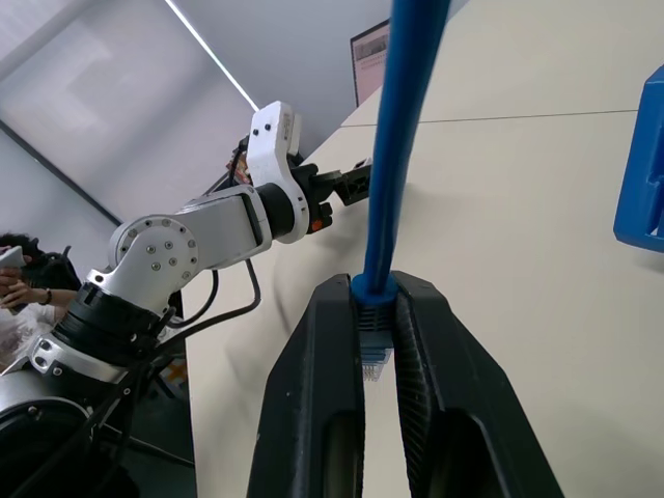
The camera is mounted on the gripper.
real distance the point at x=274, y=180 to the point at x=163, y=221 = 10.8cm.
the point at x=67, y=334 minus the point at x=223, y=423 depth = -8.5cm.
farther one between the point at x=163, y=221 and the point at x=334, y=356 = The point at x=163, y=221.
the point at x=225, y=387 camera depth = 38.2cm.
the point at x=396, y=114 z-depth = 6.0cm.
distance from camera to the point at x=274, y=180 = 35.0cm.
